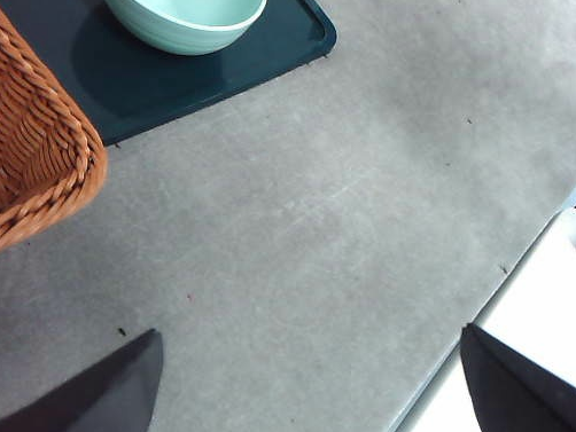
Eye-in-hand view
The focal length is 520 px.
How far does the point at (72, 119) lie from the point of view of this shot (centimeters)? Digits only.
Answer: 27.1
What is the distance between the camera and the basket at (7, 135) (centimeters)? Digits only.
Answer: 29.1
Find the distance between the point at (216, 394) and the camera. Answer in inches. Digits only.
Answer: 12.0
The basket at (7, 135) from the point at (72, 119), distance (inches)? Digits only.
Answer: 1.9
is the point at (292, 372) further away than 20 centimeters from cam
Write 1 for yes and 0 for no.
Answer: 1
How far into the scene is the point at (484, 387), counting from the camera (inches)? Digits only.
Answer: 4.1
